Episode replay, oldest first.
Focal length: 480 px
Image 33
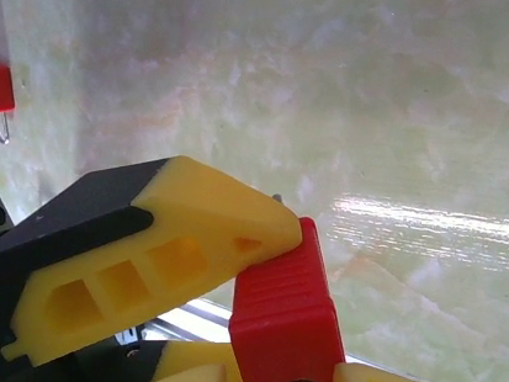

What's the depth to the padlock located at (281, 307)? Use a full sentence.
The estimated depth of the padlock located at (281, 307) from the camera is 9.0 cm.
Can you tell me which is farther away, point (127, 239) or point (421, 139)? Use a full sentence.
Of point (127, 239) and point (421, 139), the one farther from the camera is point (421, 139).
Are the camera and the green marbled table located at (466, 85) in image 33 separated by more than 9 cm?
yes
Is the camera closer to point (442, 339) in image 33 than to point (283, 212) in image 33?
no
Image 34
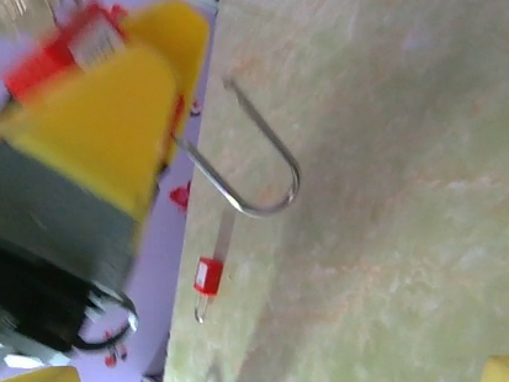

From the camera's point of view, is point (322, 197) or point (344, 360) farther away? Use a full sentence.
Seen from the camera, of point (344, 360) and point (322, 197) the further one is point (322, 197).
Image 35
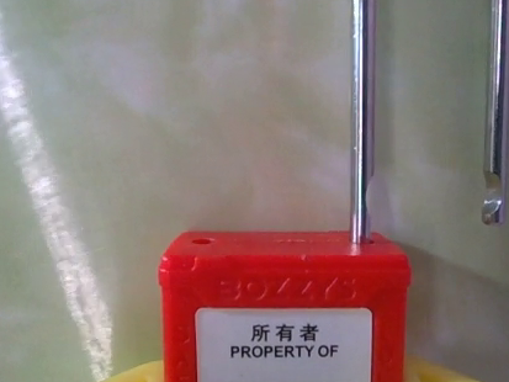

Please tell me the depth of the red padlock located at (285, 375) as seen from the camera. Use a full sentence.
The photo places the red padlock located at (285, 375) at a depth of 7.3 cm.
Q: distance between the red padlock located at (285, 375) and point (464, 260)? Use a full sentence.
The vector from the red padlock located at (285, 375) to point (464, 260) has a length of 4.3 cm.
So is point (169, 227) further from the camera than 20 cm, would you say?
no
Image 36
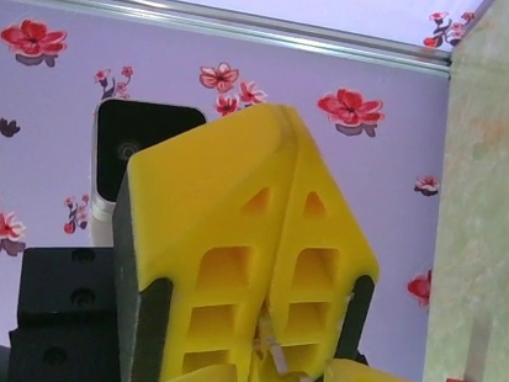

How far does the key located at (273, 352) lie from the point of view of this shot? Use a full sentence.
The camera's distance to the key located at (273, 352) comes out to 9.9 cm.
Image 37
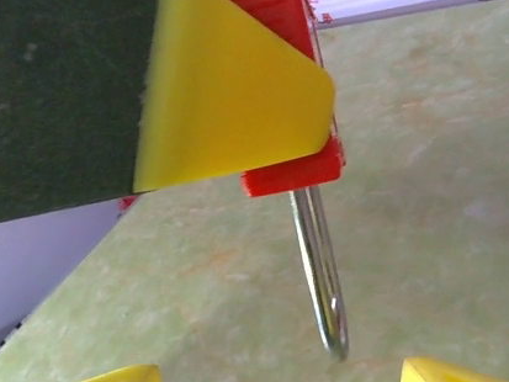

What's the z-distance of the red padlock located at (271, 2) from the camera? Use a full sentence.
From where the picture was taken, the red padlock located at (271, 2) is about 9.4 cm away.
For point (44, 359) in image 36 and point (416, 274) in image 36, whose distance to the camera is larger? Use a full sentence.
In terms of distance to the camera, between point (44, 359) in image 36 and point (416, 274) in image 36 the larger belongs to point (416, 274) in image 36.
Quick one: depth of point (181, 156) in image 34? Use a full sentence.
Point (181, 156) in image 34 lies at roughly 91.8 cm from the camera.
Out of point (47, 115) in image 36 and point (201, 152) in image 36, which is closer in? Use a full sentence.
Of point (201, 152) in image 36 and point (47, 115) in image 36, the one nearer the lens is point (201, 152) in image 36.
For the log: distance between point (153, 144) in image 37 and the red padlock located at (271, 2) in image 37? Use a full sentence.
The vector from point (153, 144) in image 37 to the red padlock located at (271, 2) in image 37 has a length of 4.0 cm.
